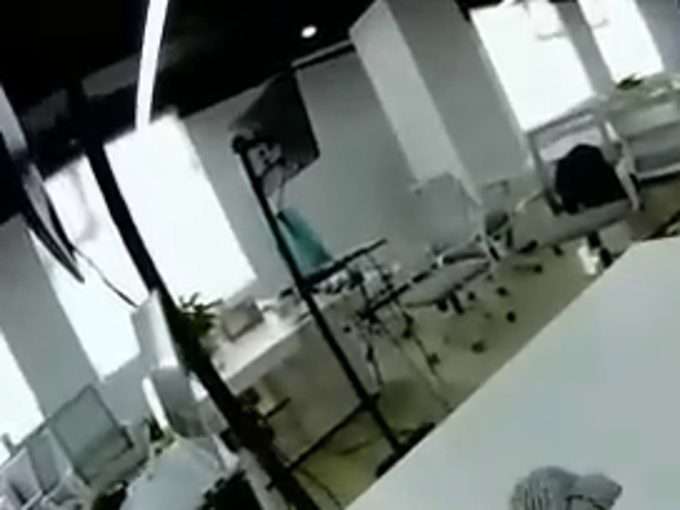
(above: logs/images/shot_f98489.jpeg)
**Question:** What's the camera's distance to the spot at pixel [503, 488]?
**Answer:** 0.51 m

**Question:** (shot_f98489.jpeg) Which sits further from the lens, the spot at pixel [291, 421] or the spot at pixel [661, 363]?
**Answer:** the spot at pixel [291, 421]

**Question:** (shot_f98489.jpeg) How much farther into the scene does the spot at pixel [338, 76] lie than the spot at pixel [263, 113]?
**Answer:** 3.20 m

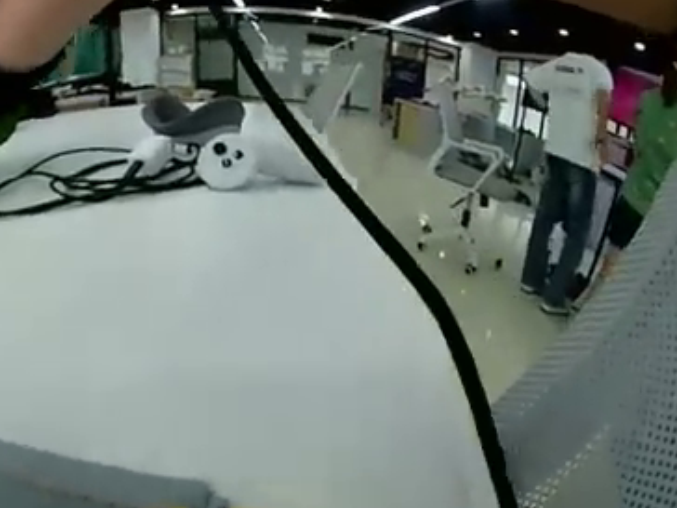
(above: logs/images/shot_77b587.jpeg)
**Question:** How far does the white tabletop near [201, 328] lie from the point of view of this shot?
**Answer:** 0.20 m

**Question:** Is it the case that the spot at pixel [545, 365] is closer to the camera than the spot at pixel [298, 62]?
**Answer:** yes

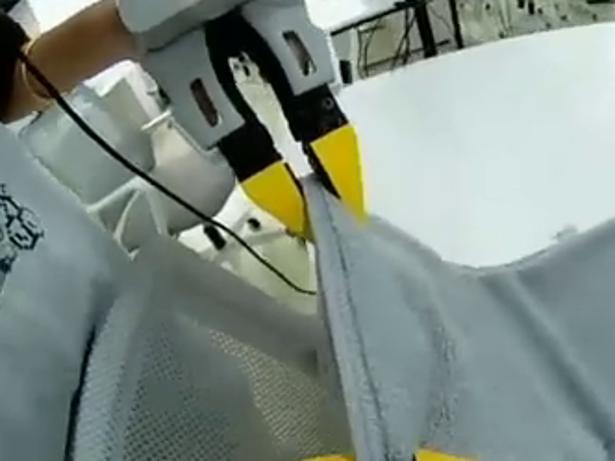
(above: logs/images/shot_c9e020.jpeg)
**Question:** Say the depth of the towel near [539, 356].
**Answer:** 0.22 m

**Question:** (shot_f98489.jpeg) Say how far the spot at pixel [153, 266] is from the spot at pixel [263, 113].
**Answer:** 1.23 m

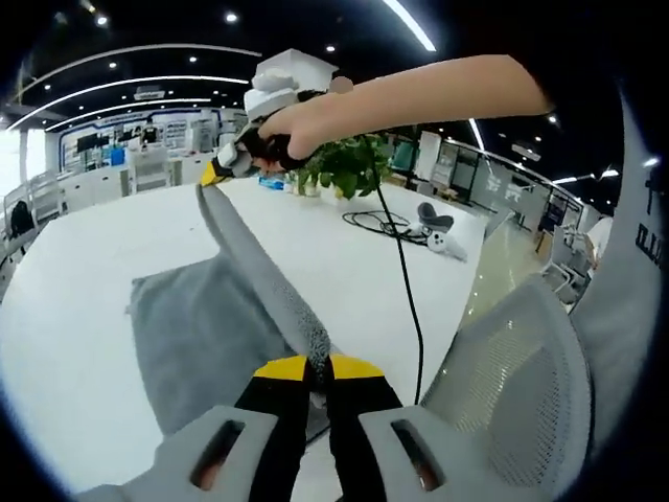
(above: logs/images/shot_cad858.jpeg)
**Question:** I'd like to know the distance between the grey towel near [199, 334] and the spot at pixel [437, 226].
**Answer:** 0.81 m

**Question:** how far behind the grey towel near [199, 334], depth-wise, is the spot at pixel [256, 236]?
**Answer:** 0.27 m

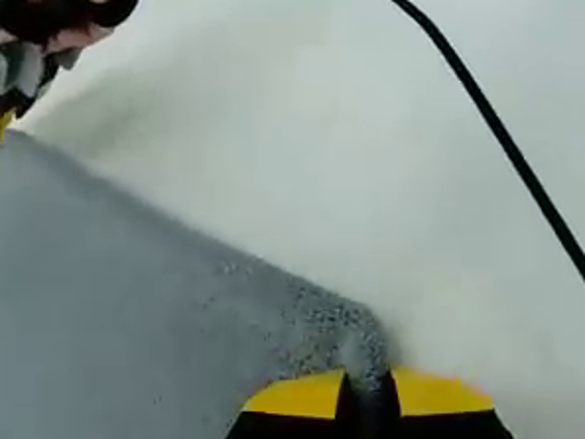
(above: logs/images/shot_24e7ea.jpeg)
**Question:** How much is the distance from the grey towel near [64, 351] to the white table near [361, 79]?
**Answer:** 0.20 m

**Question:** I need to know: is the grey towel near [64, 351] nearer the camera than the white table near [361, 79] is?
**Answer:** yes

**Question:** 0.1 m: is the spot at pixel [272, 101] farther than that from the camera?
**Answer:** yes

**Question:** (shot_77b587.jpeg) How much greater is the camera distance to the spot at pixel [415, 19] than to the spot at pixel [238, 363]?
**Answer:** 5.59 m

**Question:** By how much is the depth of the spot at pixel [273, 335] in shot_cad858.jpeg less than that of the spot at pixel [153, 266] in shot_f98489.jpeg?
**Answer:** 0.54 m

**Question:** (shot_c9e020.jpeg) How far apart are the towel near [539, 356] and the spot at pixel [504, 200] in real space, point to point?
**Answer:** 0.18 m

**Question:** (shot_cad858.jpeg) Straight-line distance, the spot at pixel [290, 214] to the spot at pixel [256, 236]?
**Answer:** 0.20 m

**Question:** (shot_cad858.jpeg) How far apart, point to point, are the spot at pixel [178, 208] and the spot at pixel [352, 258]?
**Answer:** 0.59 m

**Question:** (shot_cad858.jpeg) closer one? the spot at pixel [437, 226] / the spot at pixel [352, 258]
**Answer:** the spot at pixel [352, 258]

